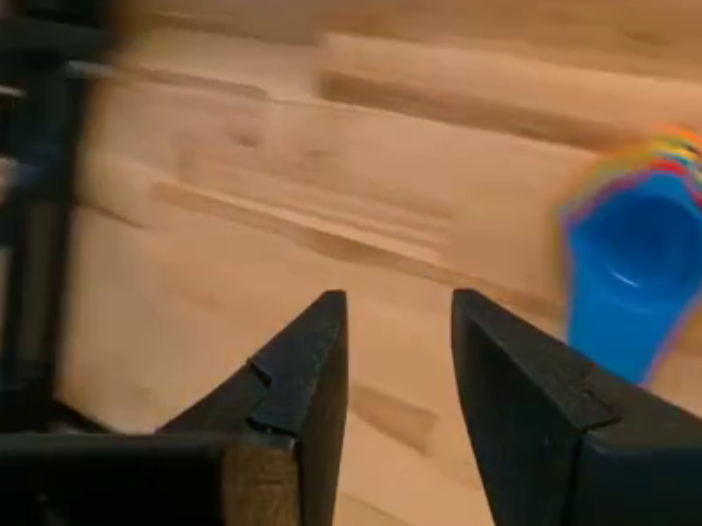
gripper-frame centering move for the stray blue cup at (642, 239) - right 0.12 meters and down 0.04 meters
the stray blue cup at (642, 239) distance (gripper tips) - 0.19 meters
